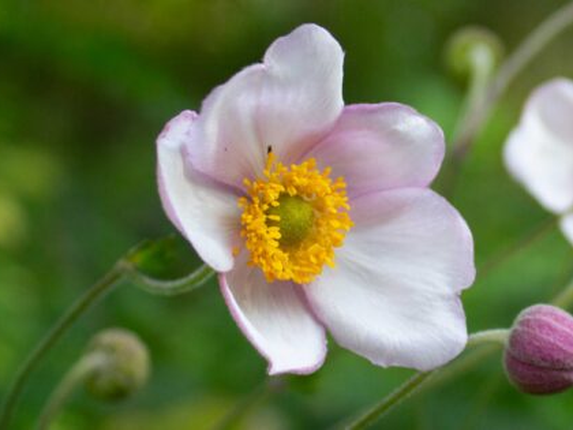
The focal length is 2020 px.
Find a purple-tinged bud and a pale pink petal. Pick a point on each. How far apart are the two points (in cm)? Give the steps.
Purple-tinged bud: at (547, 351), depth ≈ 33.3 cm
Pale pink petal: at (399, 281), depth ≈ 35.1 cm
Gap across the image ≈ 2.8 cm
Depth gap = 35.1 − 33.3 = 1.8 cm
Distance = √(gap across the image² + depth gap²) = √(2.8² + 1.8²) = 3.3 cm
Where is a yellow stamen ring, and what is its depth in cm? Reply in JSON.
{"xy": [294, 221], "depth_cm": 35.0}
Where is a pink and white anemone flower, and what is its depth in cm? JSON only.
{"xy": [319, 212], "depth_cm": 35.8}
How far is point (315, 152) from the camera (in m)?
0.355
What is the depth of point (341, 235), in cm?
35.7
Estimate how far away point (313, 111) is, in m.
0.341
